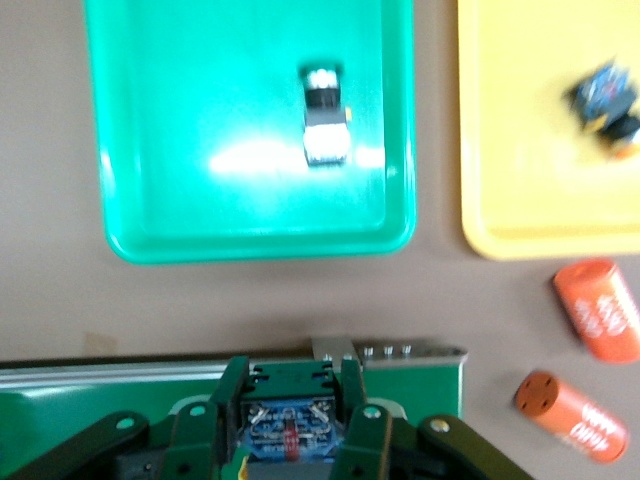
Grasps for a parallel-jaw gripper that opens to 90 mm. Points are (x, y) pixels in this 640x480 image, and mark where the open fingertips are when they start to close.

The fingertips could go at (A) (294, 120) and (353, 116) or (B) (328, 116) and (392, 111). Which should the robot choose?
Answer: A

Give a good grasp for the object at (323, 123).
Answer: [[291, 116], [357, 114]]

